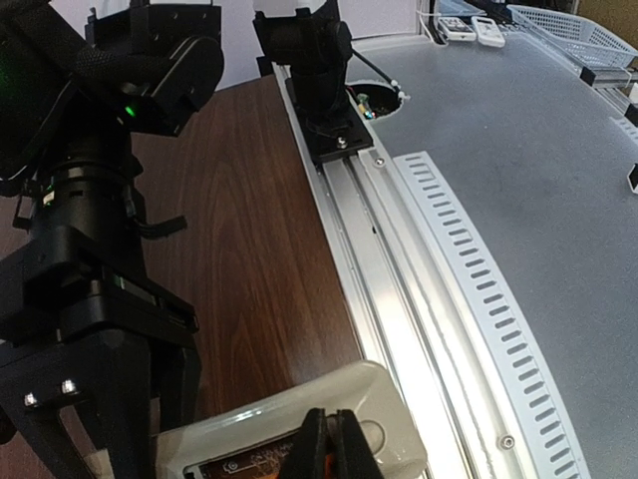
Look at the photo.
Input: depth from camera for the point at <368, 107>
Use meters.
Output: 0.392 meters.
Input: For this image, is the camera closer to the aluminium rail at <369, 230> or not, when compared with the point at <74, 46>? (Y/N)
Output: N.
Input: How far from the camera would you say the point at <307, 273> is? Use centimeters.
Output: 27.4 centimeters.
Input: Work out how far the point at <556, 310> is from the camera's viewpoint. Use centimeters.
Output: 22.4 centimeters.
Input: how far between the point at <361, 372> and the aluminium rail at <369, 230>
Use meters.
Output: 0.201 meters.
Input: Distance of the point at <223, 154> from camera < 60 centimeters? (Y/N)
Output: Y.
